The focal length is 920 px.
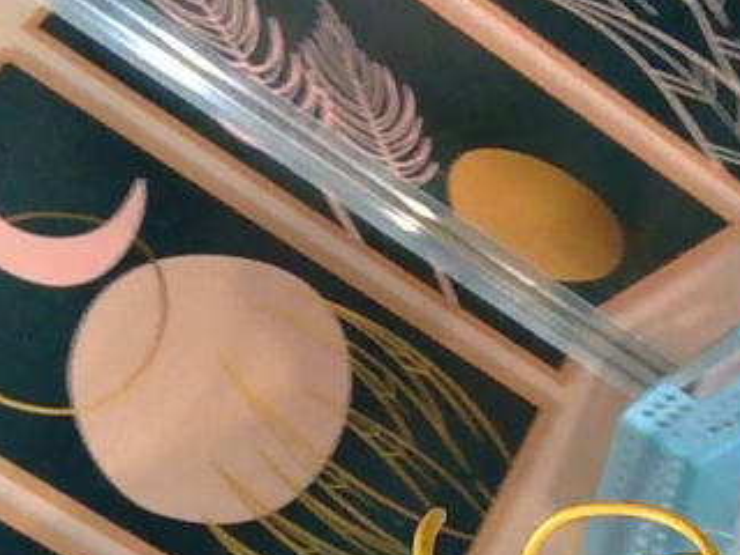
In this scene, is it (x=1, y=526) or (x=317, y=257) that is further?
(x=317, y=257)

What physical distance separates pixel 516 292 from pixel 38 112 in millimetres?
486

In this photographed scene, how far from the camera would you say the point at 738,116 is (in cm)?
64.5

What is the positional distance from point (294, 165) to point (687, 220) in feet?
1.244

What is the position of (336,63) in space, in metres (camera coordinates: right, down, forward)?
(-0.028, -0.185, 0.826)

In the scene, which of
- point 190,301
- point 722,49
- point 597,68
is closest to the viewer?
point 722,49

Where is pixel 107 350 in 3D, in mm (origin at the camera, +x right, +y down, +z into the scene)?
(-232, 65, 814)

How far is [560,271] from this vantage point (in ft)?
2.972

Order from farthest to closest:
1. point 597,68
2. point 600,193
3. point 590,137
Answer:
point 600,193, point 590,137, point 597,68

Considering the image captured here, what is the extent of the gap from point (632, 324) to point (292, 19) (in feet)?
1.439

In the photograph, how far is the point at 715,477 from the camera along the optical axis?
2.398 feet

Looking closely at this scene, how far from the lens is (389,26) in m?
0.755

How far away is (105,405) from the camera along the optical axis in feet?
2.616

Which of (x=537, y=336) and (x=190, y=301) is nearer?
(x=190, y=301)

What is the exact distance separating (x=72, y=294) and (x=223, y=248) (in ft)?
0.469

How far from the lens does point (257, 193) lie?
2.968ft

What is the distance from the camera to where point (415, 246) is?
92.3 cm

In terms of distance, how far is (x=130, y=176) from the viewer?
2.867 ft

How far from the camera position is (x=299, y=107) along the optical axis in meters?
0.903

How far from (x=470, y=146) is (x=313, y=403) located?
27.4 centimetres

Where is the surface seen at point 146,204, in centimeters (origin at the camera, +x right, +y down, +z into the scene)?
(-20.7, -6.6, 86.9)

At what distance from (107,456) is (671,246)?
20.49 inches

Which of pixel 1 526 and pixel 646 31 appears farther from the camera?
pixel 1 526
